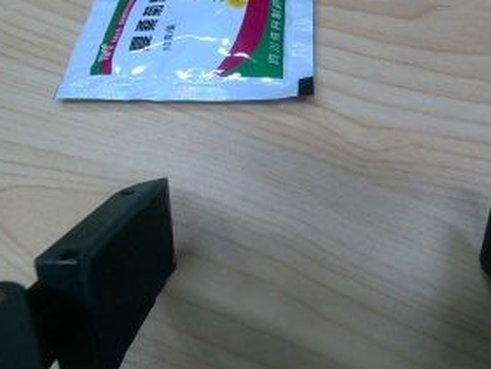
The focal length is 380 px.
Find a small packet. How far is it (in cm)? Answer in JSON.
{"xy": [193, 37], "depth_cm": 13.0}
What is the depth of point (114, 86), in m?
0.125
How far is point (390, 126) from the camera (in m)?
0.122
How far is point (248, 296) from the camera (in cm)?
10.0
